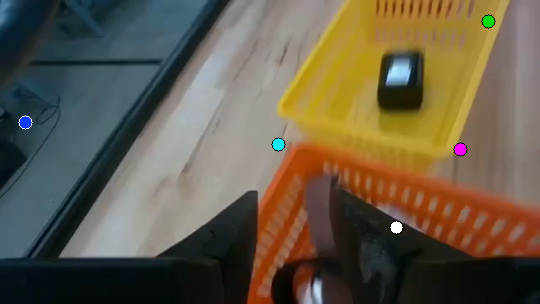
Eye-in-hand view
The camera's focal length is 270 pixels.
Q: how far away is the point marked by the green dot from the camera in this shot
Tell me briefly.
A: Depth: 18.9cm.
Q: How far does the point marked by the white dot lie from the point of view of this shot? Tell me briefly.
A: Roughly 7.2cm from the viewpoint.
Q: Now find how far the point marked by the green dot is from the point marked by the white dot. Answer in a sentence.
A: The distance is about 20.1cm.
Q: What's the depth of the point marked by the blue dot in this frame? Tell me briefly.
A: 249.8cm.
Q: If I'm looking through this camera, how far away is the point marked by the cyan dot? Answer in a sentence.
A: It's roughly 25.3cm from the lens.
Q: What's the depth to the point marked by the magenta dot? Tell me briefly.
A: Maybe 19.3cm.
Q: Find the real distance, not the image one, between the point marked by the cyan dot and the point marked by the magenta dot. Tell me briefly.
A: Somewhere around 14.2cm.
